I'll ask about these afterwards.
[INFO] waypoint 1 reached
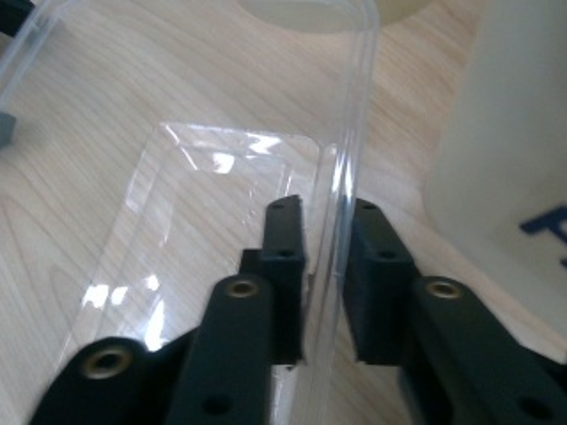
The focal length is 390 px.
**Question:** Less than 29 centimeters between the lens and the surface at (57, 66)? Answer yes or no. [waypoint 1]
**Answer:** yes

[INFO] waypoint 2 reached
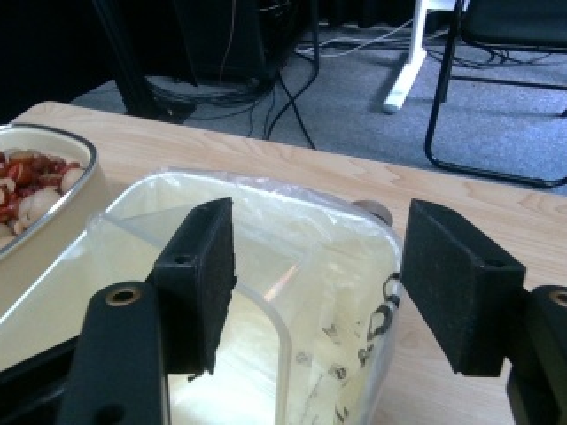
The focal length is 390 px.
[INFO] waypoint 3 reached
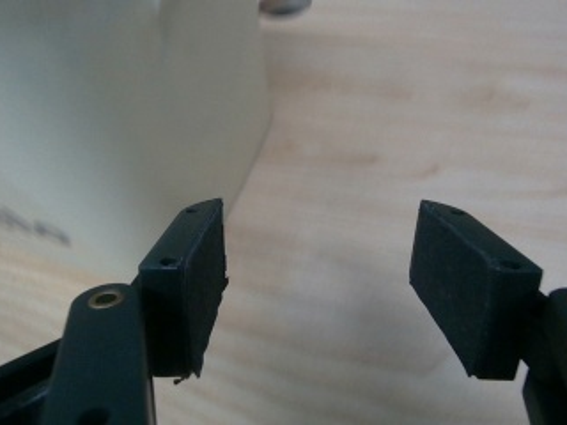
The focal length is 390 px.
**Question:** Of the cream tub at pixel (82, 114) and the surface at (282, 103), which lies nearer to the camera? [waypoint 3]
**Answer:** cream tub at pixel (82, 114)

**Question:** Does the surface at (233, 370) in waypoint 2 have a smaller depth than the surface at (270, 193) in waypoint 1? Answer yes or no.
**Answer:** no

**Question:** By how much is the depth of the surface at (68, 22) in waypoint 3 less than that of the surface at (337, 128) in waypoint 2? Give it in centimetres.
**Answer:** 141.0

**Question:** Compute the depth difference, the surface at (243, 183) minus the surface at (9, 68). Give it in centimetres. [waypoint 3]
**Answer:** 11.9

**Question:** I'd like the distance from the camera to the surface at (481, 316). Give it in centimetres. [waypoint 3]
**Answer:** 7.2

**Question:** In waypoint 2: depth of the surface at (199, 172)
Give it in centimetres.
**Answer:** 22.1

